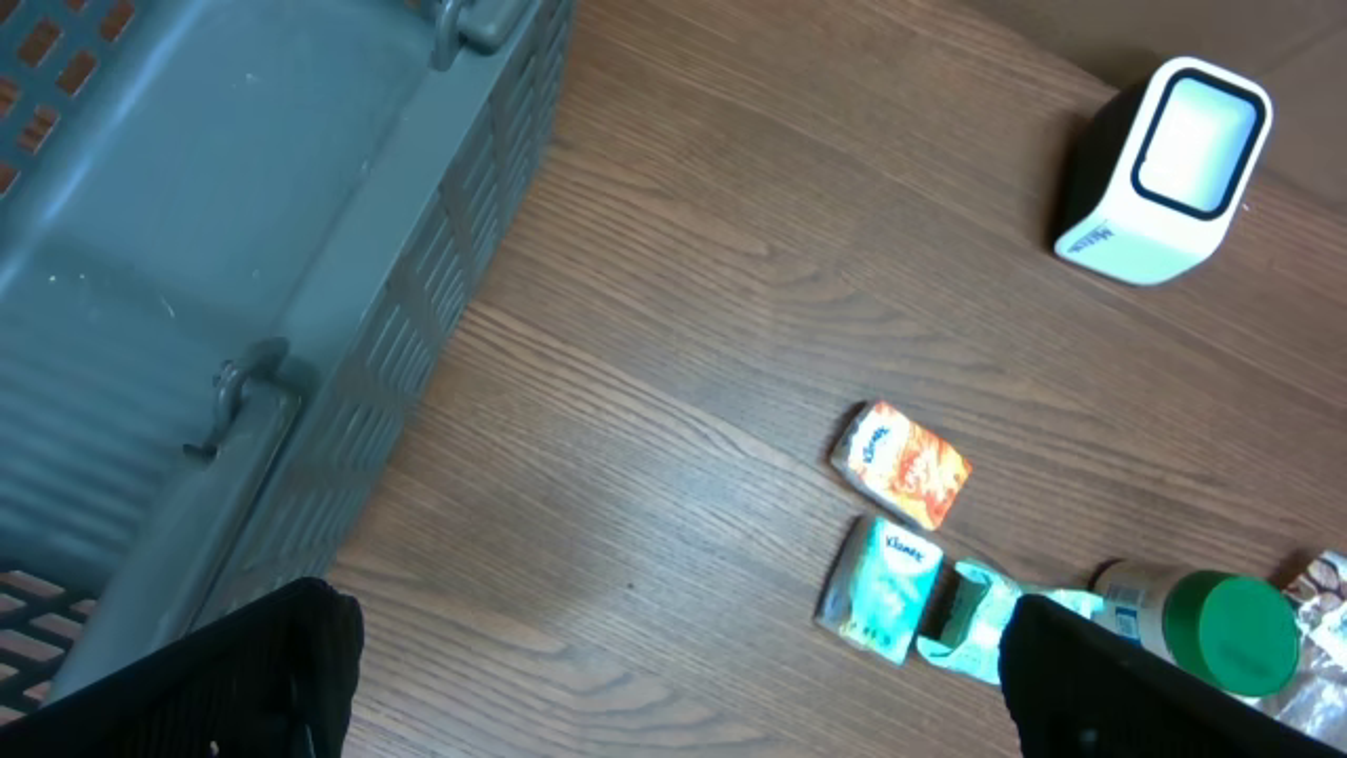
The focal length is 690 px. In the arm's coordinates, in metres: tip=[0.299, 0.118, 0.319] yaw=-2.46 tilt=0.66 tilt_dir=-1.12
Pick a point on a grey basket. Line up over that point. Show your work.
Grey basket: at (268, 154)
Going straight down, the gripper lands at: (578, 531)
Error right in the image ≈ -0.187 m
Error up in the image ≈ 0.214 m
Image right, in the arm's axes = (cos(yaw), sin(yaw)) = (cos(-2.46), sin(-2.46)) = (-0.777, -0.630)
Image up, in the arm's axes = (-sin(yaw), cos(yaw)) = (0.630, -0.777)
Move = error right · image right + error up · image up = -0.187 · (-0.777, -0.630) + 0.214 · (0.630, -0.777) = (0.280, -0.048) m
New position = tip + move = (0.299, 0.118) + (0.280, -0.048) = (0.579, 0.070) m
Distance to move = √(0.280² + (-0.048)²) = 0.284 m
Lined up before moving (within 0.02 m)? 0.284 ≥ 0.02, so no
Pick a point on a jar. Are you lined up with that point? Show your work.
Jar: at (1209, 620)
Going straight down, the gripper lands at: (578, 531)
Error right in the image ≈ 0.347 m
Error up in the image ≈ -0.046 m
Image right, in the arm's axes = (cos(yaw), sin(yaw)) = (cos(-2.46), sin(-2.46)) = (-0.777, -0.630)
Image up, in the arm's axes = (-sin(yaw), cos(yaw)) = (0.630, -0.777)
Move = error right · image right + error up · image up = 0.347 · (-0.777, -0.630) + (-0.046) · (0.630, -0.777) = (-0.299, -0.183) m
New position = tip + move = (0.299, 0.118) + (-0.299, -0.183) = (0.000, -0.065) m
Distance to move = √((-0.299)² + (-0.183)²) = 0.351 m
Lined up (within 0.02 m)? 0.351 ≥ 0.02, so no
